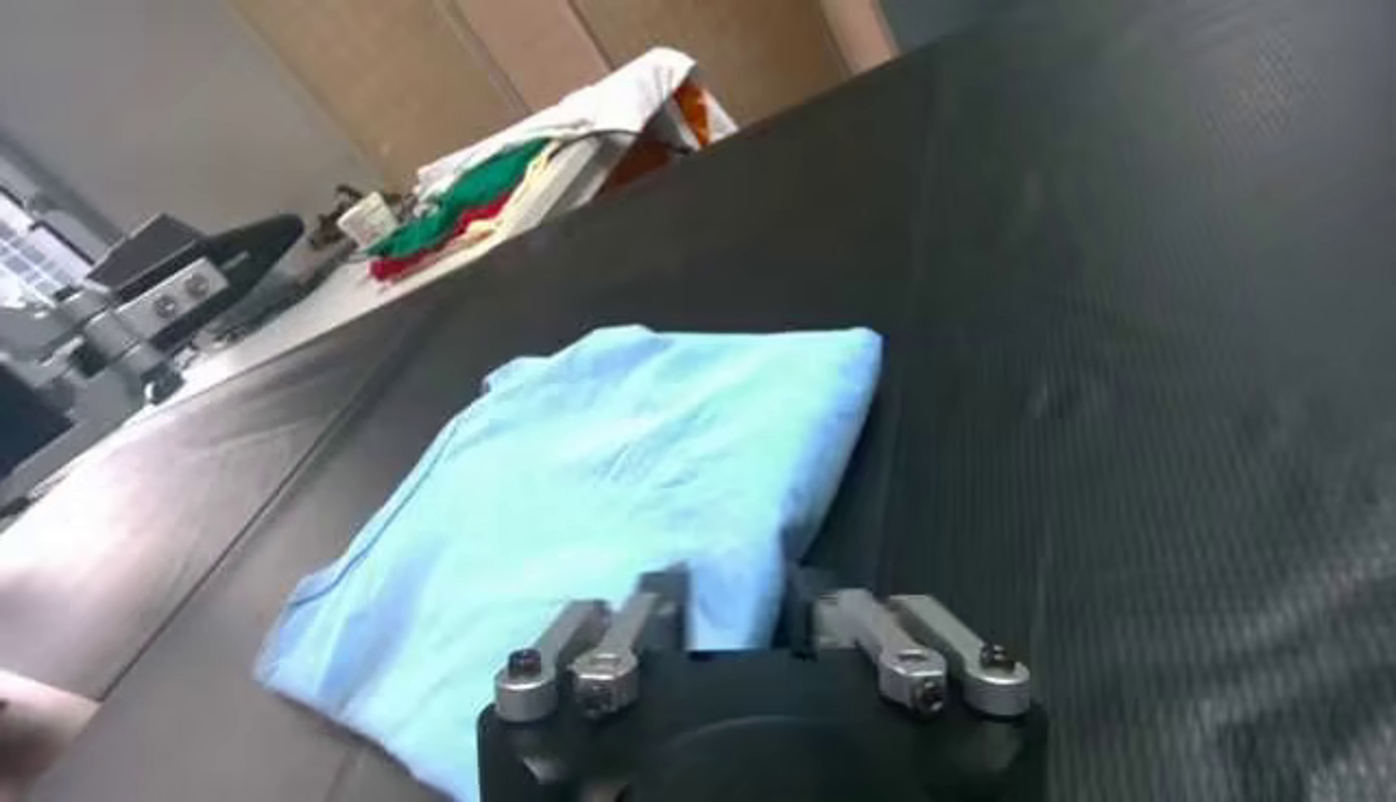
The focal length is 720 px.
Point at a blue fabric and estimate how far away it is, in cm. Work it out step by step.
Pixel: (646, 450)
Edge pixels: (398, 757), (790, 333)
Size in the image = √((790 - 398)² + (757 - 333)²) = 577 px
Physical size ≈ 23.0 cm
Distance = focal length · physical size / size in the image = 720 · 23.0 / 577 = 28.7 cm
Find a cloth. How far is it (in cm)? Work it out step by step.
Pixel: (491, 179)
Edge pixels: (390, 258), (539, 140)
Size in the image = √((539 - 390)² + (258 - 140)²) = 190 px
Physical size ≈ 25.3 cm
Distance = focal length · physical size / size in the image = 720 · 25.3 / 190 = 95.9 cm
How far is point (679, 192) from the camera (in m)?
0.576
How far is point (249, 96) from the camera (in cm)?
268.9
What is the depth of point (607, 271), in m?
0.542
